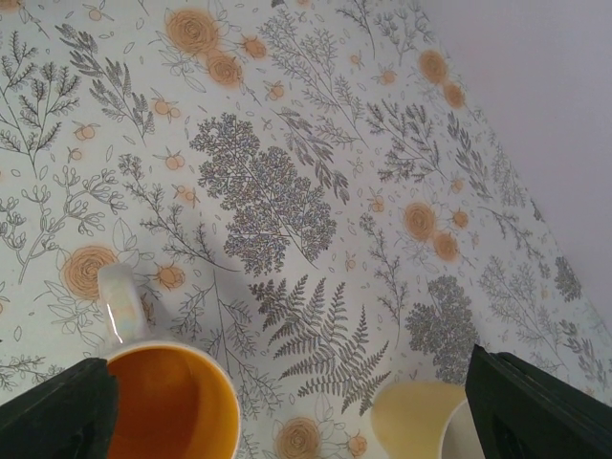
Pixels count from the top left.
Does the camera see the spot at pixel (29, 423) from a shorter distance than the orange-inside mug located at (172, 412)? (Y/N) Y
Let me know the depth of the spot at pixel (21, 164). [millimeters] The camera is 287 millimeters from the spot at pixel (21, 164).
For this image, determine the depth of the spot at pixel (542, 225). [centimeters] About 50.0 centimeters.
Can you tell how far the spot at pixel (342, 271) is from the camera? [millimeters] Looks like 381 millimeters.
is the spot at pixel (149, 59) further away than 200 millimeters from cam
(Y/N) Y
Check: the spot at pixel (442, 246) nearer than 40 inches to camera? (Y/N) Y
